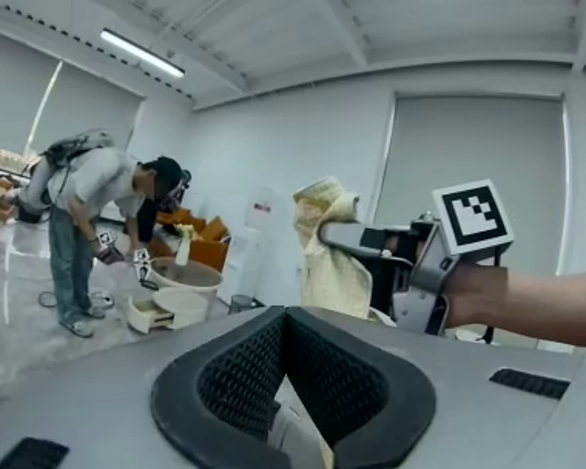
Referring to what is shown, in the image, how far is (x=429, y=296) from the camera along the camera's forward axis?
19.7cm

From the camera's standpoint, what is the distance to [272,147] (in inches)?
108.11

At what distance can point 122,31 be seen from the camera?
197.7cm

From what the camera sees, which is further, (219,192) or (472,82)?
(219,192)

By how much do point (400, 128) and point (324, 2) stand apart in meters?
1.31

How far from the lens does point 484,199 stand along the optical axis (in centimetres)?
18.4

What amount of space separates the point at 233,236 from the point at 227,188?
99.7 cm

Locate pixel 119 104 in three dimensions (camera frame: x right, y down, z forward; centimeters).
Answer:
(-316.7, -227.4, 315.3)

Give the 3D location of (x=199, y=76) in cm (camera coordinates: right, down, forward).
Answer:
(-152.3, -255.2, 307.0)

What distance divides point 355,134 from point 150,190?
1.88 m

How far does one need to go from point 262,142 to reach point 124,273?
7.481ft

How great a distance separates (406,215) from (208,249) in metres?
2.16

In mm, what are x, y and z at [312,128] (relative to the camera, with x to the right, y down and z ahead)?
(228, -1174, 2421)

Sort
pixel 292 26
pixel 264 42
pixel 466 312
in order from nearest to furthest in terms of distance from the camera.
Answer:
pixel 466 312
pixel 292 26
pixel 264 42

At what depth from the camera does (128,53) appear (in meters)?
2.53

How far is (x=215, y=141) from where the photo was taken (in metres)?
3.52

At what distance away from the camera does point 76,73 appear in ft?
7.92

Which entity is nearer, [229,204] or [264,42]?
[264,42]

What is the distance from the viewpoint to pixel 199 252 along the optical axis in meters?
2.63

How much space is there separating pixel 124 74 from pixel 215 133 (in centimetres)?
207.8

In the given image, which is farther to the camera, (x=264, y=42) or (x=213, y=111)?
(x=213, y=111)

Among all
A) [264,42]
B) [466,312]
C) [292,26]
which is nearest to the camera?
[466,312]

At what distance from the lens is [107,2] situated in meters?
1.28
